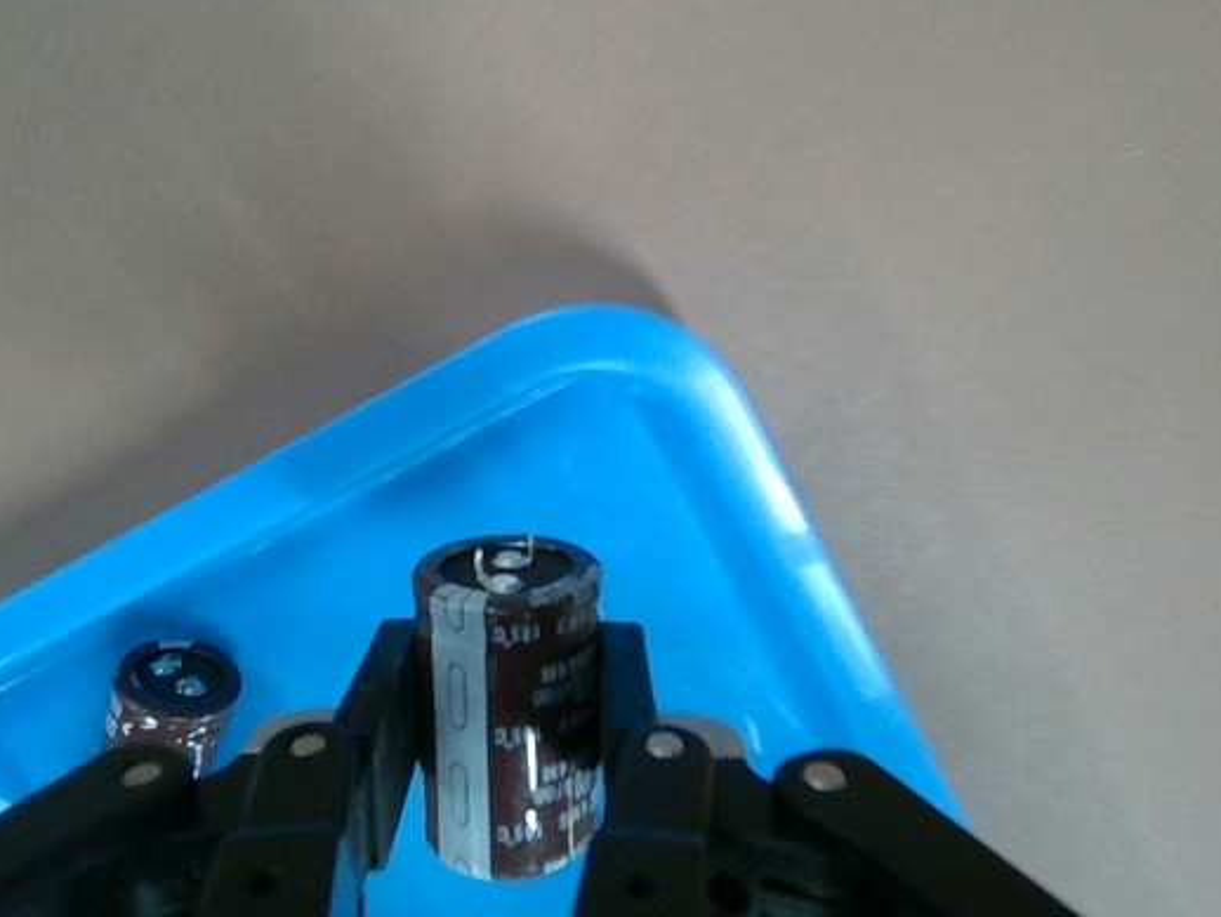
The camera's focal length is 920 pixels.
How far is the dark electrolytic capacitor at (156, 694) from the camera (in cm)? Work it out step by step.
True size: about 2.8 cm
Endpoints: (113, 680), (227, 717)
Size in the image = sqrt((227 - 113)^2 + (717 - 680)^2) = 120 px
Depth = focal length * true size / size in the image = 920 * 2.8 / 120 = 21.5 cm
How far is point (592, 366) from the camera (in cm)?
18.9
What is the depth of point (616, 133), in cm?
20.9
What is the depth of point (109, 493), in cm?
22.8
